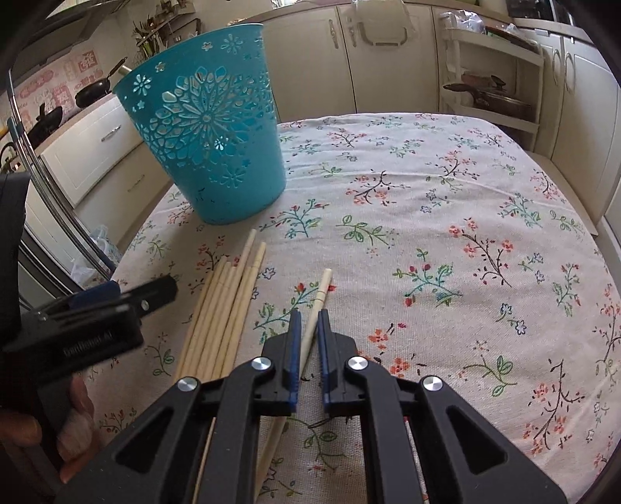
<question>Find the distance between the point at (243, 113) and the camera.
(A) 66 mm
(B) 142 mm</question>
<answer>B</answer>
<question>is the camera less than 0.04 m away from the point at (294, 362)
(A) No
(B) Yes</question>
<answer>A</answer>
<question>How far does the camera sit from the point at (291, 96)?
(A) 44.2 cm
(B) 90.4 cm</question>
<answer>B</answer>
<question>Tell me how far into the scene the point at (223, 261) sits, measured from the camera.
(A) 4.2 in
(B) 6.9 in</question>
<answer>B</answer>
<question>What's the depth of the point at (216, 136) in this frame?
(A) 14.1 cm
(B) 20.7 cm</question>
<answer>A</answer>
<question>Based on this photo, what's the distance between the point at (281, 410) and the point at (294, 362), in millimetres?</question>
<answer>21 mm</answer>
